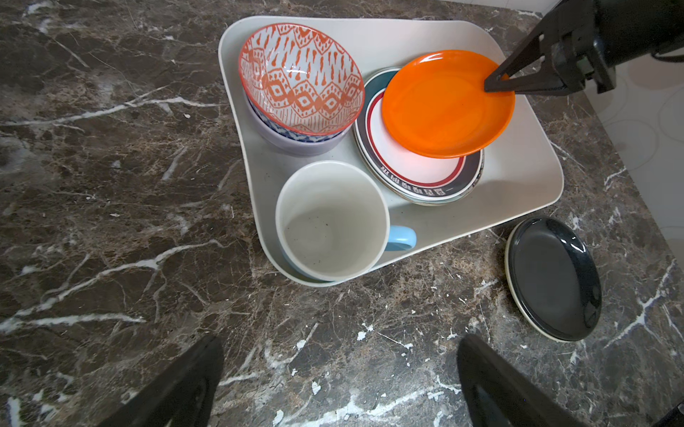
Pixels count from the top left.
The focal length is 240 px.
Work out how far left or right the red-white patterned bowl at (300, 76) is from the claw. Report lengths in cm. 4.0 to the left
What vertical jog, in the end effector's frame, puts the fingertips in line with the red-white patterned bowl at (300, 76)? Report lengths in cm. 9.5 up
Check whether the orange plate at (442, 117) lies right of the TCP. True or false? True.
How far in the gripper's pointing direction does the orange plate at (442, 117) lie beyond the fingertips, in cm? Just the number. 26.1
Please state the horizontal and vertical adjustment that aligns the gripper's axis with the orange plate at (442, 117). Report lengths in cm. 13.6 to the right / 5.2 up
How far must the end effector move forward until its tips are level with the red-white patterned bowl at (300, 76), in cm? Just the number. 24.2
